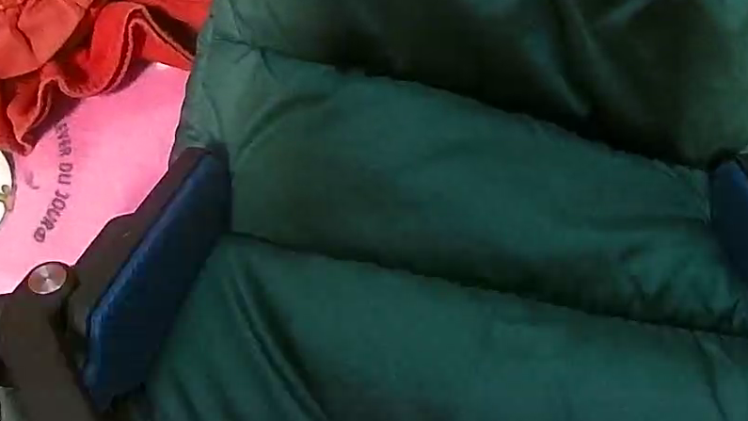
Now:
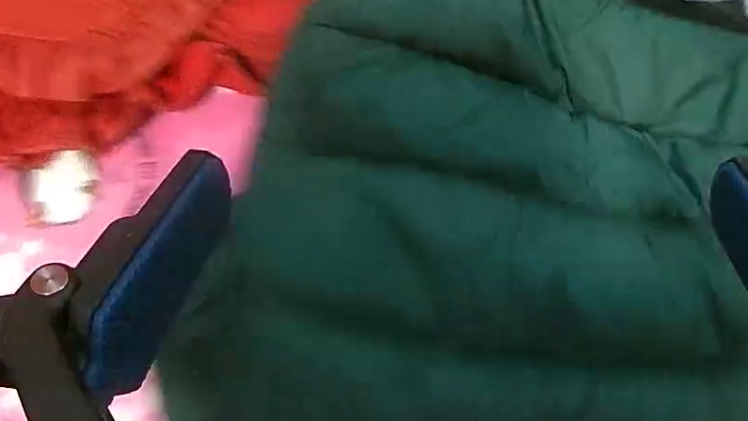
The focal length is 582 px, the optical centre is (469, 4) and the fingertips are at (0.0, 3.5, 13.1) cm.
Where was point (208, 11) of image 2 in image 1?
out of view
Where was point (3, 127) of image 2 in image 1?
out of view
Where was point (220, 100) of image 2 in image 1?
[151, 78]
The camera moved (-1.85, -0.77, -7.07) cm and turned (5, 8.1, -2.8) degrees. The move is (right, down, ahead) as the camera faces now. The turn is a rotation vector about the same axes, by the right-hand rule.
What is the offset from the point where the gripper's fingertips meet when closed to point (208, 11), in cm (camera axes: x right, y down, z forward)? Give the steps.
In image 1: out of view, so can't triangulate
Depth: about 19.5 cm
Right of the camera: about -9.4 cm
Down from the camera: about 0.2 cm
From the fingertips = (right, down, depth) - fingertips = (-9.4, 0.2, 19.5) - (0.0, 3.5, 13.1) = (-9.4, -3.3, 6.4) cm
Between the fingers? no
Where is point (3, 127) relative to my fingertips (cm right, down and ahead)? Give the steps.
In image 1: out of view, so can't triangulate
Depth: about 16.5 cm
Right of the camera: about -17.8 cm
Down from the camera: about 4.7 cm
From the fingertips = (right, down, depth) - fingertips = (-17.8, 4.7, 16.5) - (0.0, 3.5, 13.1) = (-17.8, 1.2, 3.4) cm
Between the fingers? no
